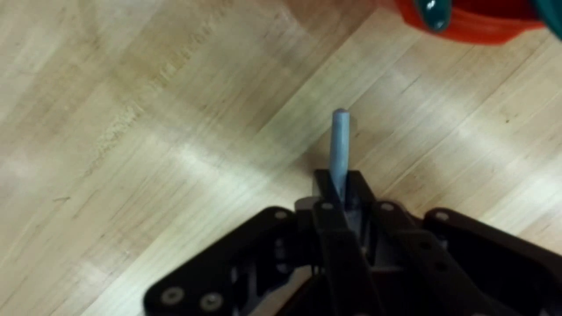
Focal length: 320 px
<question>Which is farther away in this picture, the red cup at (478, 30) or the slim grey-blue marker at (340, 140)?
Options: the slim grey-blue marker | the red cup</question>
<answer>the slim grey-blue marker</answer>
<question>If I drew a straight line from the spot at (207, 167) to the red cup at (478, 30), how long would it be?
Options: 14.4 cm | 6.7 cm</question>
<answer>14.4 cm</answer>
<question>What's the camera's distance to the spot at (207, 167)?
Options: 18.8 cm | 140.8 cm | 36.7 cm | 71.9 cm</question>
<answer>18.8 cm</answer>
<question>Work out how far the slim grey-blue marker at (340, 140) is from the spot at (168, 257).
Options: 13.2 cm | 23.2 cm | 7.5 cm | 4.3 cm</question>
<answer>13.2 cm</answer>
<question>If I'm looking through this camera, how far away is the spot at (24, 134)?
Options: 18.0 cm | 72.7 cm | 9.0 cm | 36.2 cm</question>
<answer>18.0 cm</answer>
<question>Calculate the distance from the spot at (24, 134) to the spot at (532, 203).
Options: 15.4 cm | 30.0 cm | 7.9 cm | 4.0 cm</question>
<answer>30.0 cm</answer>
